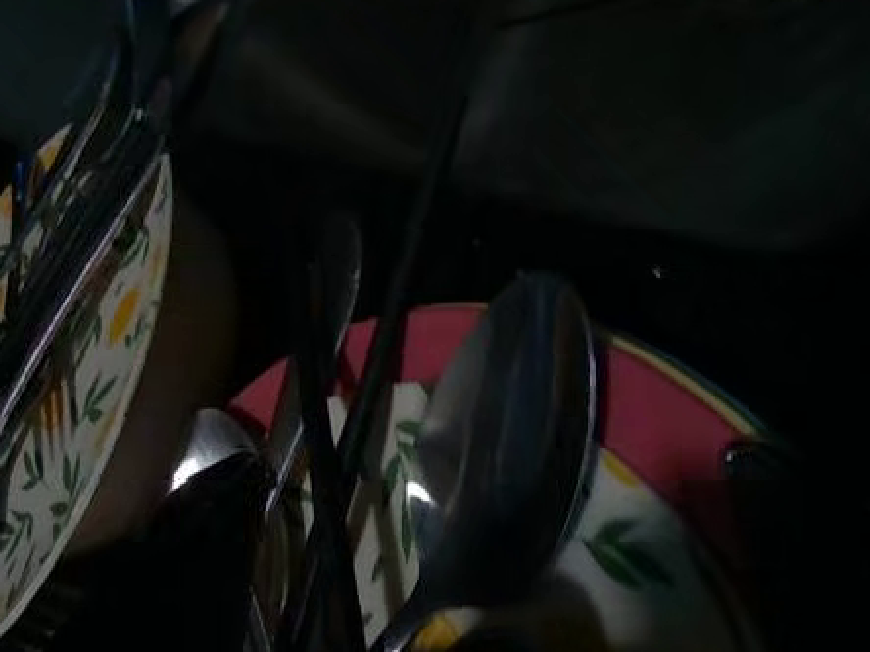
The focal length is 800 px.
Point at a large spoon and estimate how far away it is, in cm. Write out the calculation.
Pixel: (502, 443)
Edges: (465, 606), (554, 275)
Apparent span = √((554 - 465)² + (606 - 275)²) = 343 px
Physical span ≈ 6.1 cm
Depth = focal length × physical span / apparent span = 800 × 6.1 / 343 = 14.2 cm
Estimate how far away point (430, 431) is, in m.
0.16
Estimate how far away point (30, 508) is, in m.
0.21
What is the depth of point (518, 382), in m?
0.14
